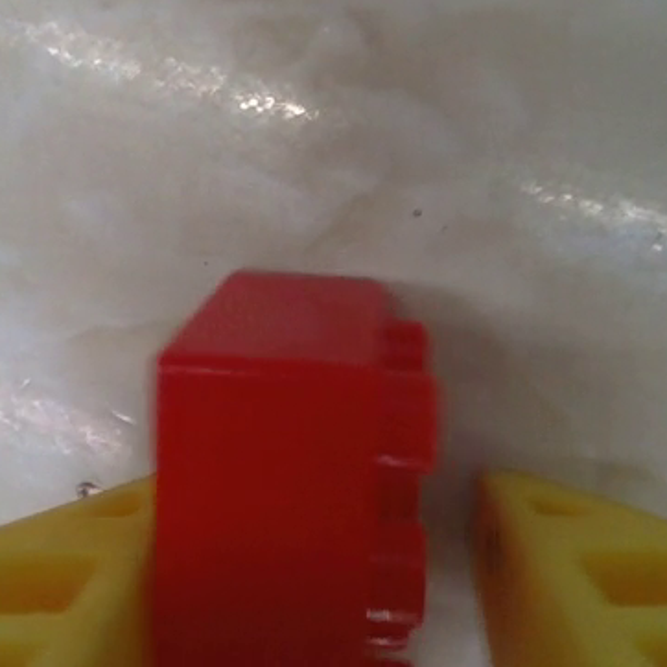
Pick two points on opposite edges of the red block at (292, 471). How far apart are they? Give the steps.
Real size ≈ 2.4 cm
Endpoints: (159, 468), (420, 474)
Apparent size = sqrt((420 - 159)^2 + (474 - 468)^2) = 261 px
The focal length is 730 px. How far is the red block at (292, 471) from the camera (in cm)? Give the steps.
Depth = focal length * real size / apparent size = 730 * 2.4 / 261 = 6.7 cm
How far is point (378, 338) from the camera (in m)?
0.07
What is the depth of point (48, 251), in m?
0.09
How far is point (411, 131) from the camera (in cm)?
8.7
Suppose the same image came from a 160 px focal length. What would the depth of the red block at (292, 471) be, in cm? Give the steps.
Depth = focal length * real size / apparent size = 160 * 2.4 / 261 = 1.5 cm
